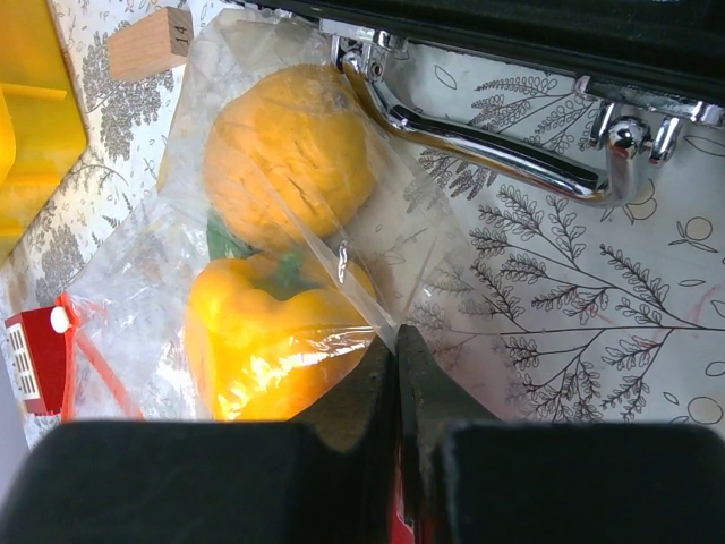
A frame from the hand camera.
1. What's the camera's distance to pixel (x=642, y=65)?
4.1 inches
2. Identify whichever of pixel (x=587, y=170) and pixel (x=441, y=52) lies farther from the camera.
pixel (x=441, y=52)
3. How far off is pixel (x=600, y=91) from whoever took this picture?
4.5 inches
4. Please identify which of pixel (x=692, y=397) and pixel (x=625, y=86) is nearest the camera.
pixel (x=625, y=86)
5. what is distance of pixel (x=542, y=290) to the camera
6.6 inches
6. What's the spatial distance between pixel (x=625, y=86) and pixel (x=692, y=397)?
3.7 inches
